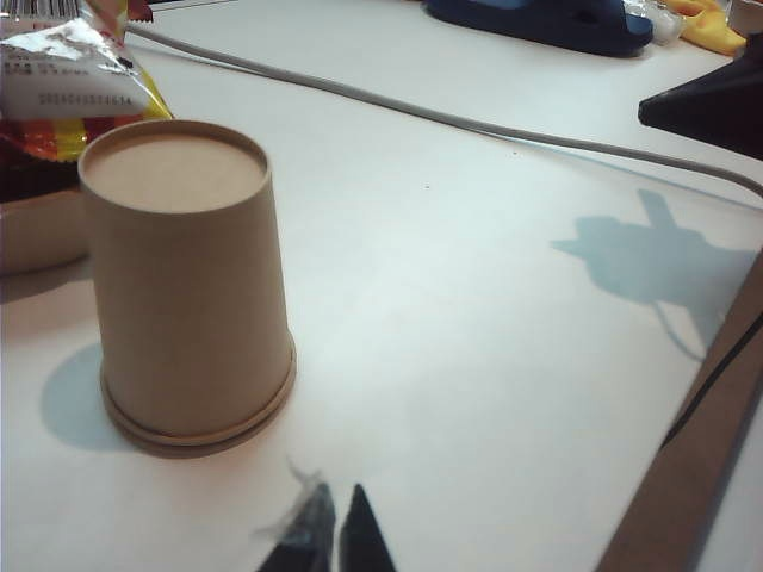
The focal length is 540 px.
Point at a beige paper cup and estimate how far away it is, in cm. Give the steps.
Location: (197, 370)
Opposite edges: (172, 120), (206, 453)
Apparent span = √((206 - 172)² + (453 - 120)²) = 335 px
Physical span ≈ 11.8 cm
Depth = focal length × physical span / apparent span = 540 × 11.8 / 335 = 19.0 cm
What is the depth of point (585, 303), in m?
0.297
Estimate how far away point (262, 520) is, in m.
0.187
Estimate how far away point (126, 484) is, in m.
0.189
